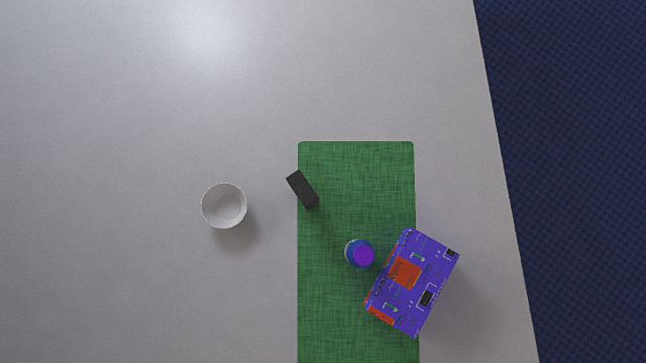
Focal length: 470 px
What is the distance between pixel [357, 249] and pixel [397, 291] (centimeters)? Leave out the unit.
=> 11.4
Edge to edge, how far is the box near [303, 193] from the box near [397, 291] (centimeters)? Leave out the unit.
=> 15.7
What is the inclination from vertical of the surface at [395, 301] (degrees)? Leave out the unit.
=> 90
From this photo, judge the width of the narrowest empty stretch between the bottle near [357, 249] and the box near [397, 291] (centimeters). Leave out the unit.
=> 3.1
